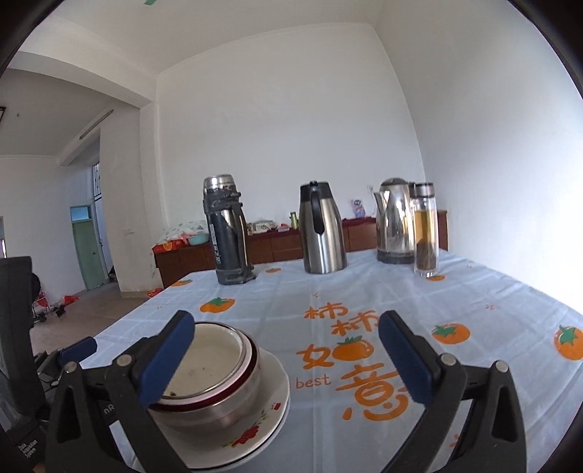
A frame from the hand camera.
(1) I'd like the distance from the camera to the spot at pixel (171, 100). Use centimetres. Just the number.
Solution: 256.4
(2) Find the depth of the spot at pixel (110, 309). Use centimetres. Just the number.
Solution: 276.9
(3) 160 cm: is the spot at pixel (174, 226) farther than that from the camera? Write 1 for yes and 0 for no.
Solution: 1
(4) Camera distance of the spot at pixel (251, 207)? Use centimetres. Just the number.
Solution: 273.5
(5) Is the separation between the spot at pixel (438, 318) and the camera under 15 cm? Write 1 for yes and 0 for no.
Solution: 0
